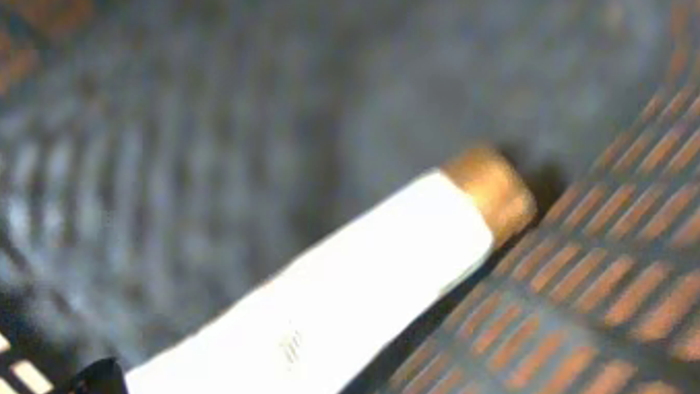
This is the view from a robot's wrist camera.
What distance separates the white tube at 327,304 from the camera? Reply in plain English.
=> Roughly 30.2 cm from the viewpoint.
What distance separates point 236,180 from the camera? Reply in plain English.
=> Roughly 35.1 cm from the viewpoint.
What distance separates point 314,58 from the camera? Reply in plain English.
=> Roughly 35.3 cm from the viewpoint.
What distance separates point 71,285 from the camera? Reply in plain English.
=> Roughly 34.6 cm from the viewpoint.
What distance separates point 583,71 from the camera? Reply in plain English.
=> Roughly 35.8 cm from the viewpoint.
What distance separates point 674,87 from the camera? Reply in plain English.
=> Roughly 32.3 cm from the viewpoint.
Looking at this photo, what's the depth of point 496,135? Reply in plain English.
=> Its depth is about 35.5 cm.
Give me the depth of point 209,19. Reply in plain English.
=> Estimated at 35.2 cm.
